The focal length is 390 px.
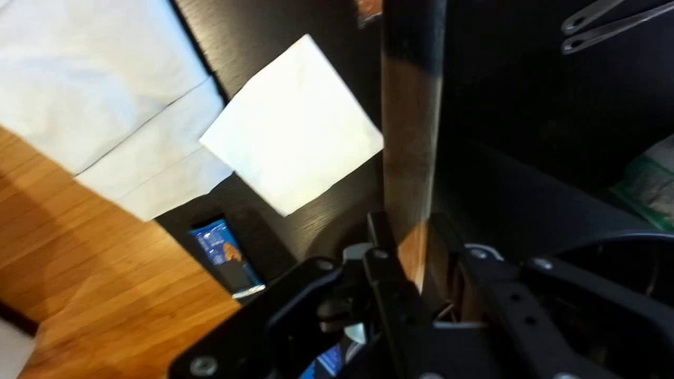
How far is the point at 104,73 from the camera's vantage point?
1.255 feet

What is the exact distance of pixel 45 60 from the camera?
14.49 inches

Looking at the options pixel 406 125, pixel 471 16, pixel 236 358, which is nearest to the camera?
pixel 236 358

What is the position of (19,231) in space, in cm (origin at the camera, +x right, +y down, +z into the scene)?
(-110.8, 13.5, 133.9)

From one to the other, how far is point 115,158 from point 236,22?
19.3cm

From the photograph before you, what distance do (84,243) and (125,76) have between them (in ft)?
4.166

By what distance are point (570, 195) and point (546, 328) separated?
9.66 inches

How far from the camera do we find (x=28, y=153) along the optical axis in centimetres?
119.7

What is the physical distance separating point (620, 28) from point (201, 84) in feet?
1.525

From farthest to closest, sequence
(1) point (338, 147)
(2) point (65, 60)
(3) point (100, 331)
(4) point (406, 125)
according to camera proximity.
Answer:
(3) point (100, 331), (1) point (338, 147), (2) point (65, 60), (4) point (406, 125)

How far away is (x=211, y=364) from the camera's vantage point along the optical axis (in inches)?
3.24

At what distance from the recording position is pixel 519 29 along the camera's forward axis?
16.73 inches

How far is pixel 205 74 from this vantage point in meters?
0.398

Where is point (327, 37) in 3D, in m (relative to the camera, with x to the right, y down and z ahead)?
(-0.013, -0.163, 0.407)

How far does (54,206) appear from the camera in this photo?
4.278 feet

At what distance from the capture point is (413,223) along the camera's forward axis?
15.7 cm

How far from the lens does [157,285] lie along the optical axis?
1.539 metres

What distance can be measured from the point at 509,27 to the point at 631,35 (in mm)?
148

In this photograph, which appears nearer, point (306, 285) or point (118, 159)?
point (306, 285)

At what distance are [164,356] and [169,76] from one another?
176.5cm

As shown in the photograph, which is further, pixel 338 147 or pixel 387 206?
pixel 338 147

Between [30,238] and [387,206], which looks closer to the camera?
[387,206]

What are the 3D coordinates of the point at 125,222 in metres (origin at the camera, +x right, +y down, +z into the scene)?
(-0.761, 0.109, 1.370)
